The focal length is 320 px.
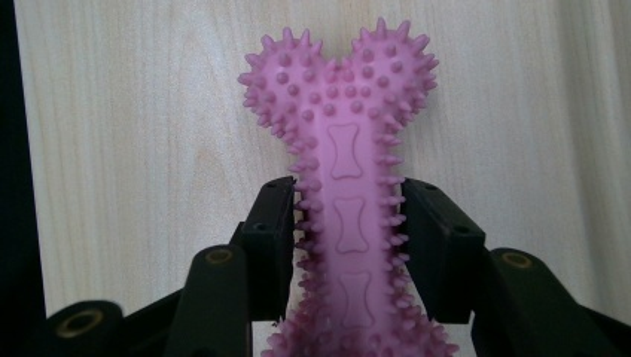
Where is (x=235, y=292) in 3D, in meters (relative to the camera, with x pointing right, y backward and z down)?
(-0.014, -0.057, 0.020)

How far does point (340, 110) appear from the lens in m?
0.08

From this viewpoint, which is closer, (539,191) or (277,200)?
(277,200)

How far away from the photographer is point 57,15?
0.411ft

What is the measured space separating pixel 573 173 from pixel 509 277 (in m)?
0.08

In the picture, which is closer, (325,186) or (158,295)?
(325,186)

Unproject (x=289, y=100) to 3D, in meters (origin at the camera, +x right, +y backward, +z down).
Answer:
(-0.007, -0.083, -0.020)

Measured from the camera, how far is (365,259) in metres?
0.08

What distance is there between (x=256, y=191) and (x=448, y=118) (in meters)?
0.07

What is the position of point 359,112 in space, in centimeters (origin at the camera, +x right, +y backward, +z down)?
(1.1, -8.0, -1.6)

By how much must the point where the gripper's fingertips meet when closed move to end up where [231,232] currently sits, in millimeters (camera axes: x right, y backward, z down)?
(-40, -8, 14)

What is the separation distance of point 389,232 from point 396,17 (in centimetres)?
8.3

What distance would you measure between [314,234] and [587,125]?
10.7 cm

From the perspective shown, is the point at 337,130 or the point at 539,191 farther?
the point at 539,191

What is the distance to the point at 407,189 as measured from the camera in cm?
8.7

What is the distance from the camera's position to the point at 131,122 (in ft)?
0.40

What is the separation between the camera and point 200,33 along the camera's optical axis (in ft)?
0.40

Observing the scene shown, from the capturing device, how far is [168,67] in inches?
4.83

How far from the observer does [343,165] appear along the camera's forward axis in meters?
0.08

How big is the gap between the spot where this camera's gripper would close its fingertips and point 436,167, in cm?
3.7

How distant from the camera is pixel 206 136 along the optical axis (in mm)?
121

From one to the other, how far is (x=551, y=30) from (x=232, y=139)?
0.400 feet

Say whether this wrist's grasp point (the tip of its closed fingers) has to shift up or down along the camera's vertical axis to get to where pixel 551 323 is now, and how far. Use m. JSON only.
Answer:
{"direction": "down", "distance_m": 0.016}

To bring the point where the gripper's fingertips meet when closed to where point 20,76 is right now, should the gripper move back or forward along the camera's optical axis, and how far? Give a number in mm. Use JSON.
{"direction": "forward", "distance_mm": 23}

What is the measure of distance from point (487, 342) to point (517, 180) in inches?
2.84
